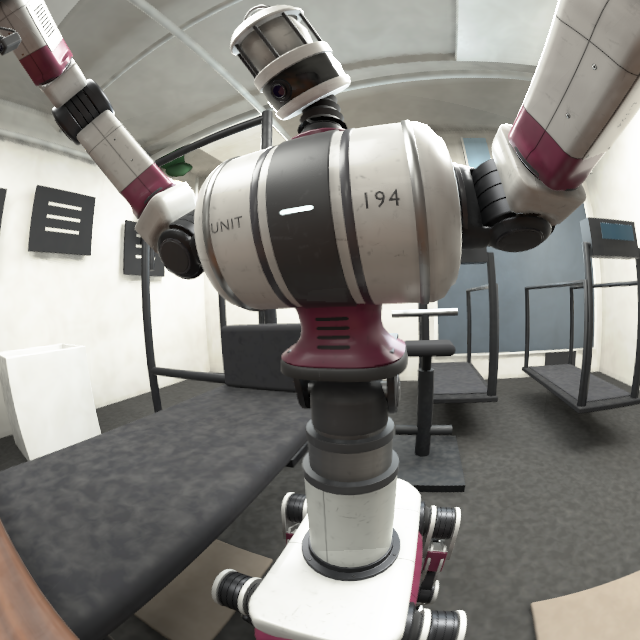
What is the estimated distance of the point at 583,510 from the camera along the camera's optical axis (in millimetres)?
799

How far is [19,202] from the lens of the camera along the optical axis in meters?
1.644

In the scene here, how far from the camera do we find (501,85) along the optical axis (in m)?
2.037

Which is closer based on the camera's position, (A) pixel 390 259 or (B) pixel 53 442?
(A) pixel 390 259

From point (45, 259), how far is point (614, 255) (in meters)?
4.752

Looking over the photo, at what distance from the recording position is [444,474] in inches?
55.51

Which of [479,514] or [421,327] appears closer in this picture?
[479,514]

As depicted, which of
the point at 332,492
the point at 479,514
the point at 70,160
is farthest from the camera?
the point at 70,160

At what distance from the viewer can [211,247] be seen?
1.035ft

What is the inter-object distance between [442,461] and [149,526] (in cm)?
164.3

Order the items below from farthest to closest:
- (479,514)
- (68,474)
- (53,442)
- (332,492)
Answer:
(53,442) → (479,514) → (68,474) → (332,492)

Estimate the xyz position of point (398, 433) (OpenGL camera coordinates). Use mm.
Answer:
(494, -715, -1714)

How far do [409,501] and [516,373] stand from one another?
11.361 feet

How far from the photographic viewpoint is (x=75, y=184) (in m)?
2.270

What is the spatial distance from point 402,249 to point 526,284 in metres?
3.741

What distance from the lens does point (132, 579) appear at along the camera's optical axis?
10.67 inches

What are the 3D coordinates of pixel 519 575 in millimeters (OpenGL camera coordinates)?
(756, -968, -622)

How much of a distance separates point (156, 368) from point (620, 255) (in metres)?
3.529

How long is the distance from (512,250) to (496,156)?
0.396ft

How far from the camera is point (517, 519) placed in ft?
3.081

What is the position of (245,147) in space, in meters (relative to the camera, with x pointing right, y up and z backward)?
(-1.040, 2.408, -3.531)

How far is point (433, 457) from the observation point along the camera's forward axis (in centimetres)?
162.1

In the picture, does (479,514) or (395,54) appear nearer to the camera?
(479,514)
